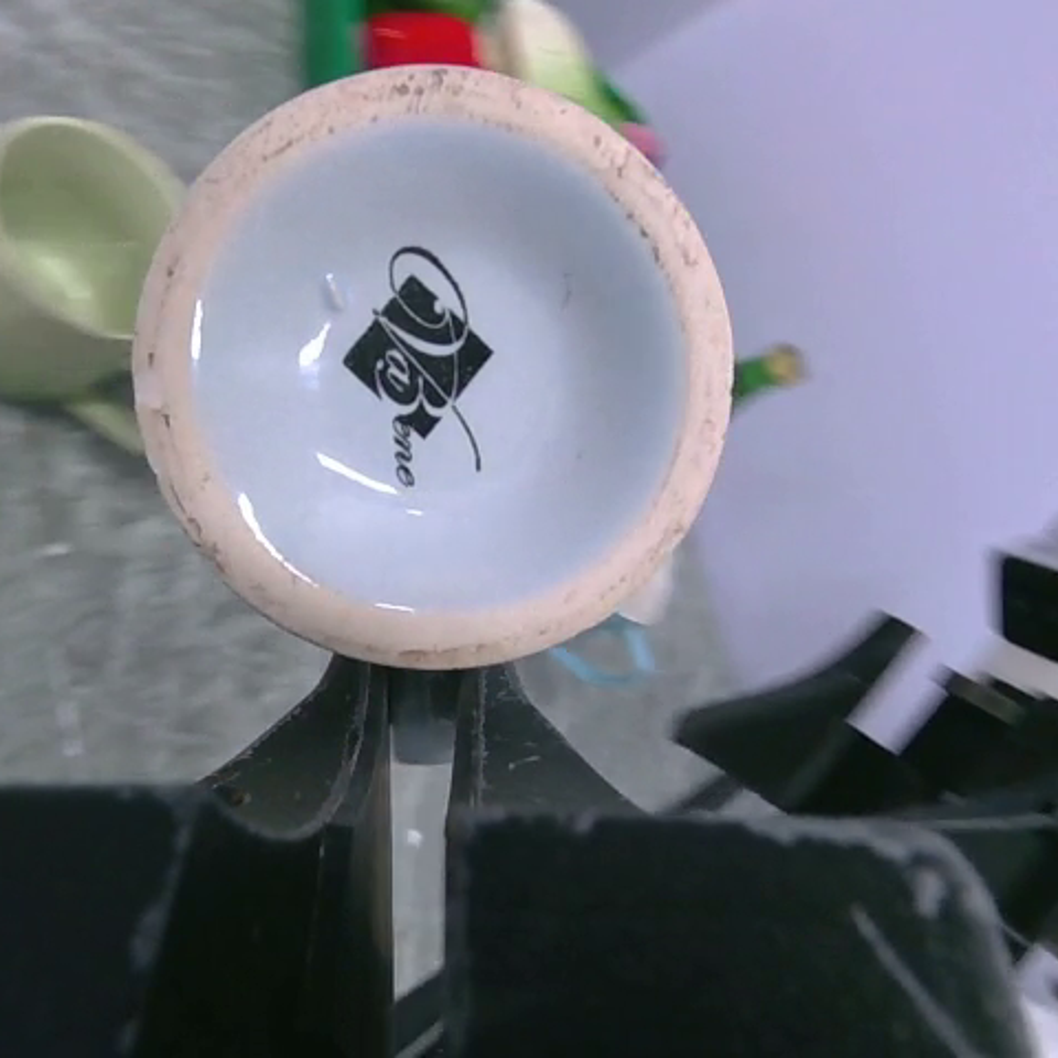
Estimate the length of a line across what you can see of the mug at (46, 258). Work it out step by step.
Real span: about 11.1 cm
Edges: (24, 399), (69, 121)
Span in the image = sqrt((69 - 24)^2 + (399 - 121)^2) = 282 px
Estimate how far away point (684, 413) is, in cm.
9.4
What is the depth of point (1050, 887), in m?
0.279
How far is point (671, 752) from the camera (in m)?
0.705
